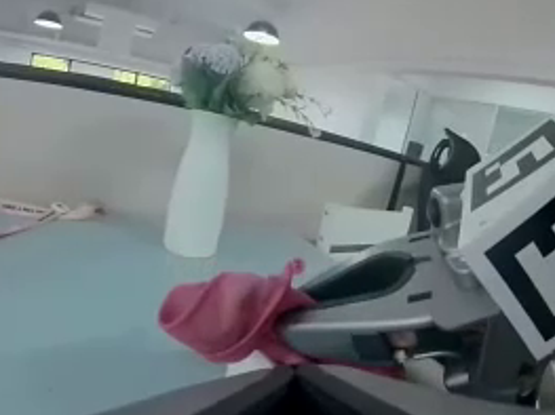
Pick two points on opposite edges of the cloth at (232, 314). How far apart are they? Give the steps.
Physical size ≈ 8.2 cm
Edges: (159, 317), (300, 312)
Size in the image = sqrt((300 - 159)^2 + (317 - 312)^2) = 141 px
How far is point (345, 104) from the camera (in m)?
4.443
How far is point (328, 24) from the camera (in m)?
4.064
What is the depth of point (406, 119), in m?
4.404
